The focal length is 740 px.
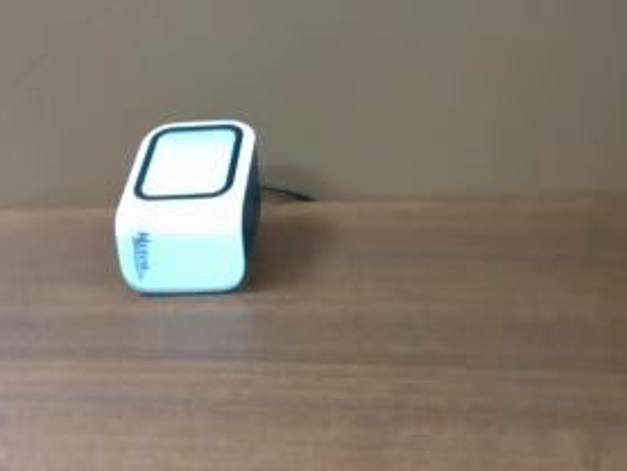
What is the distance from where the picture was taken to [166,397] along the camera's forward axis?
41.7cm

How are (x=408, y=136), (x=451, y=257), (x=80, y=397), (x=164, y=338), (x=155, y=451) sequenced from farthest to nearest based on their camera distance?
1. (x=408, y=136)
2. (x=451, y=257)
3. (x=164, y=338)
4. (x=80, y=397)
5. (x=155, y=451)

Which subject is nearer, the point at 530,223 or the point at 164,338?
the point at 164,338

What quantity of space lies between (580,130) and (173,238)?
0.334 metres

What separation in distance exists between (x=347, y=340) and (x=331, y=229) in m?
0.156

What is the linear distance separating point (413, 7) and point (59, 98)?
312 mm

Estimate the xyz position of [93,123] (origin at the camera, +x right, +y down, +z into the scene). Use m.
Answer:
(-0.190, -0.098, 0.648)

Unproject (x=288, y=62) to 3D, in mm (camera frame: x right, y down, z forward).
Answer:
(-19, -141, 596)

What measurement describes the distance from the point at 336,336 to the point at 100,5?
13.45 inches

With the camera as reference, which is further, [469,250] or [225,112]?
[225,112]

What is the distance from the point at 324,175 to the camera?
2.091 ft

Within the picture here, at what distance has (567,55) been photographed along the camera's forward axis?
1.833ft

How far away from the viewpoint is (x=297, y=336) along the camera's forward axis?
459 millimetres

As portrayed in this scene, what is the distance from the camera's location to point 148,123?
2.100ft

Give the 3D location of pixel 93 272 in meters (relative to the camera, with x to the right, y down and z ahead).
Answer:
(-0.165, 0.028, 0.565)

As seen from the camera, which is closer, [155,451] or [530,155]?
[155,451]

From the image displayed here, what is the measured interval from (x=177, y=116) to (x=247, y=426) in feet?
1.078

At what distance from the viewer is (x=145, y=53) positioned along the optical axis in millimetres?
612

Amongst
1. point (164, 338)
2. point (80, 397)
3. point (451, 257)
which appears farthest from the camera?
point (451, 257)

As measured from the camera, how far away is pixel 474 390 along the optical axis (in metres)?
0.394

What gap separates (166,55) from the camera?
0.610m

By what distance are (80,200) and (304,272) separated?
26.6cm

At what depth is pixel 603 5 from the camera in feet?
1.764
